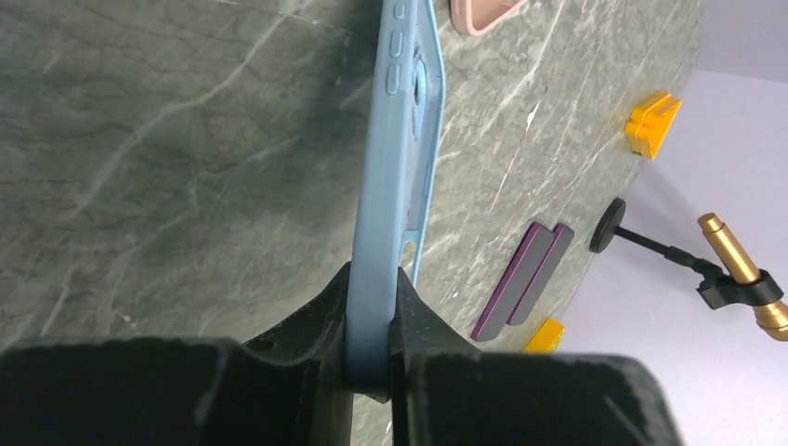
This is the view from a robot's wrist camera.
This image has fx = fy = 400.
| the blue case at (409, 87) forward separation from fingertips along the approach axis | 0.024m |
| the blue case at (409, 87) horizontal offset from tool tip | right: 0.011m |
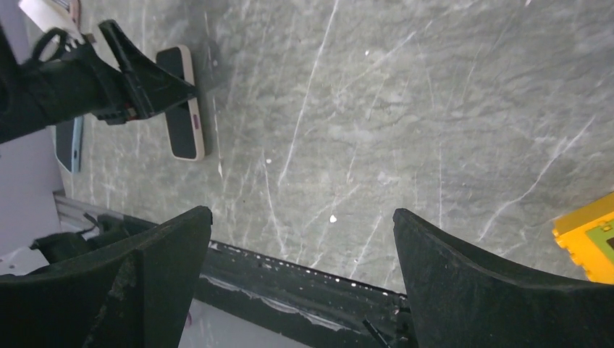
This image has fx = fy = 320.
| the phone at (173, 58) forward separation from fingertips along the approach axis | 0.297m |
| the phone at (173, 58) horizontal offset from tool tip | left: 0.179m |
